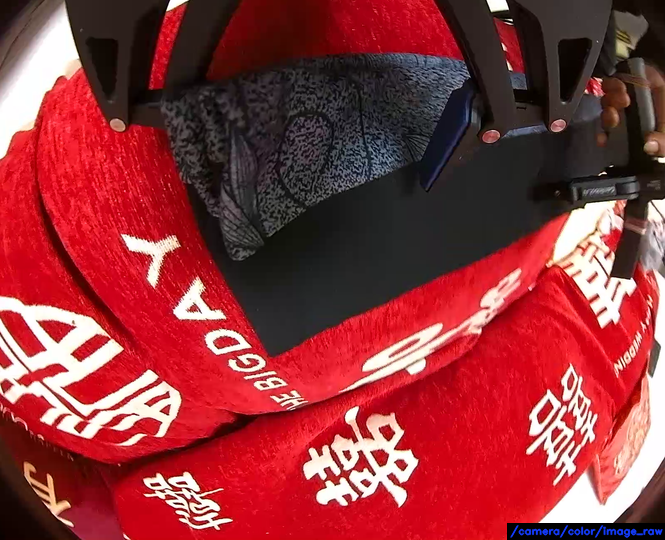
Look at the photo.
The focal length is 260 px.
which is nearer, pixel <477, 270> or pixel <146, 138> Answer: pixel <146, 138>
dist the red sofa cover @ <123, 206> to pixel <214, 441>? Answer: approximately 36.9 centimeters
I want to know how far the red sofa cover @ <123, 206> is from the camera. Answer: approximately 9.5 centimeters
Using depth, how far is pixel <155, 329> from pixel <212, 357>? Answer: approximately 5.4 centimeters
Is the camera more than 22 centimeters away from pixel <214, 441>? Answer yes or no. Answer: yes
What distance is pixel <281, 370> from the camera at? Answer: approximately 22.6 centimeters
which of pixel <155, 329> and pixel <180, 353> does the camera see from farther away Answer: pixel <180, 353>
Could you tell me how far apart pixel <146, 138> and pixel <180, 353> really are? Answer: approximately 16.2 centimeters
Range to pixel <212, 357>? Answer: approximately 18.7 centimeters
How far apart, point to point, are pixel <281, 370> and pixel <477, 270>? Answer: approximately 22.6 centimeters
